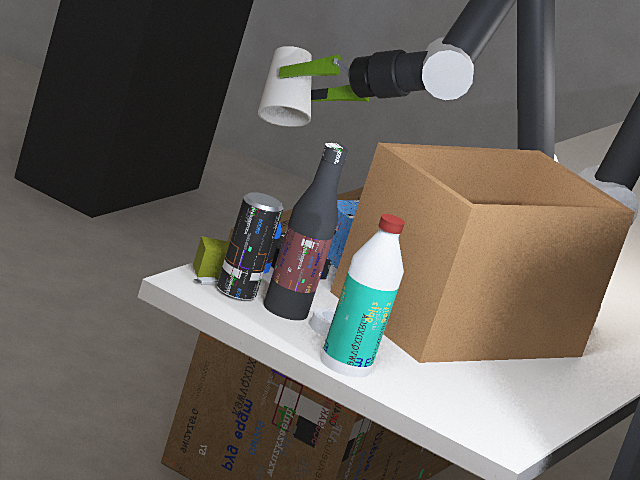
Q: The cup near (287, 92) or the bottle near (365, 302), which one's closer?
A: bottle
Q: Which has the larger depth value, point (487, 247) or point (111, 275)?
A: point (111, 275)
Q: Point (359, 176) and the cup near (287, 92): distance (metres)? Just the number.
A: 2.75
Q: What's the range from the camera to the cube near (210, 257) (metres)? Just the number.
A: 2.81
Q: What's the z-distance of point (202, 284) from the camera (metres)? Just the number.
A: 2.80
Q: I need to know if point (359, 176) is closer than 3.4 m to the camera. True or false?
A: false
